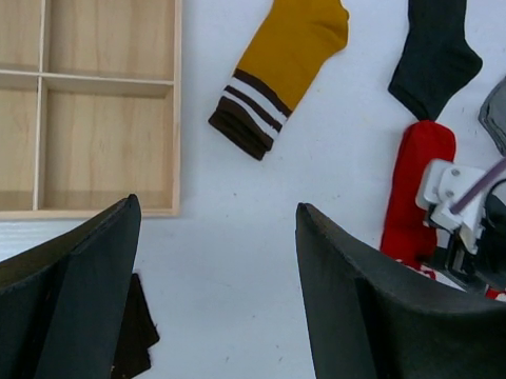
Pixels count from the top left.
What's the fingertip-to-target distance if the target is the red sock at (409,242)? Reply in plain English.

About 39.4 cm.

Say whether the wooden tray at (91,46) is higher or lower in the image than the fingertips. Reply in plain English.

In the image, the wooden tray at (91,46) appears higher than the fingertips.

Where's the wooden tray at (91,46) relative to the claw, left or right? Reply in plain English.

Left, as far as I can tell.

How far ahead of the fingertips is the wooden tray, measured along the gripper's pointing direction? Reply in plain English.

Close to 24.3 cm.

